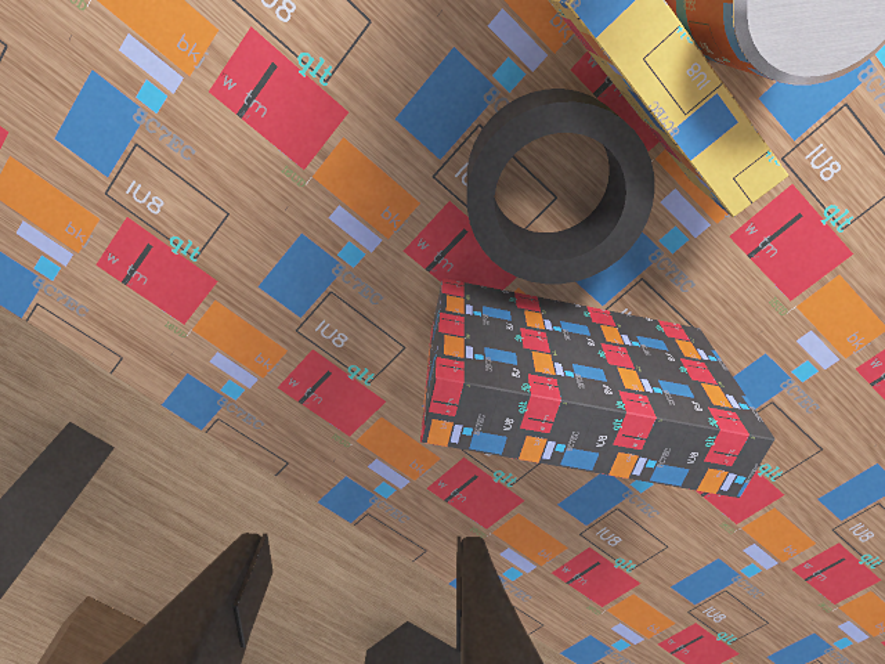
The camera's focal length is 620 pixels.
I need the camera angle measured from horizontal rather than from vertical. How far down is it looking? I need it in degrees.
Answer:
60°
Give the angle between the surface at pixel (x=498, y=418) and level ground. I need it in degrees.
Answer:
0°
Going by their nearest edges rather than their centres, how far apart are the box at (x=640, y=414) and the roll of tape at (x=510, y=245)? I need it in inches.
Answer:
1.2 inches
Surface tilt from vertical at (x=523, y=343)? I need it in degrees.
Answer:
0°
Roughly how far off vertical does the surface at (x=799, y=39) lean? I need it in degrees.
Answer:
90°
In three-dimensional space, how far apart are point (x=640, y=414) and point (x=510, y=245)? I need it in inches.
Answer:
4.9 inches
